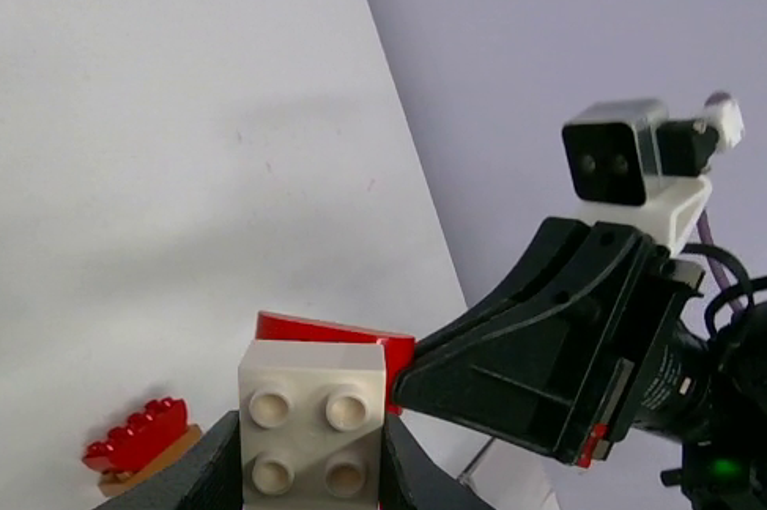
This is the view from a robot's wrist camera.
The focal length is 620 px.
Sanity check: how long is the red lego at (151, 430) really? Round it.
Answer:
Around 7 centimetres.
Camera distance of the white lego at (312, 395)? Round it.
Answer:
Around 14 centimetres.
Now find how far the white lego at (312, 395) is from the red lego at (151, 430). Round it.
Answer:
Around 26 centimetres.
